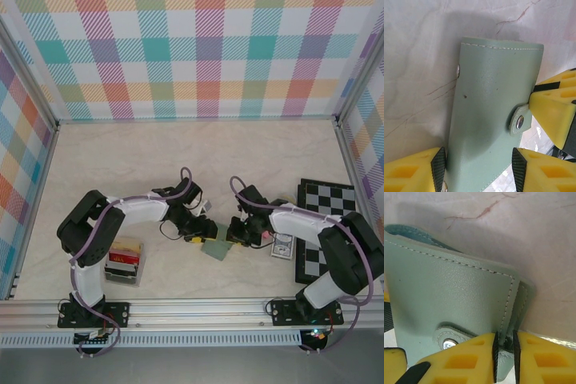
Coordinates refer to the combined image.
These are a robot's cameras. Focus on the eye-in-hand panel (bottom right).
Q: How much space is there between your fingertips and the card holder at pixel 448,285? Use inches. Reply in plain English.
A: Straight-line range from the fingertips to the card holder at pixel 448,285: 1.6 inches.
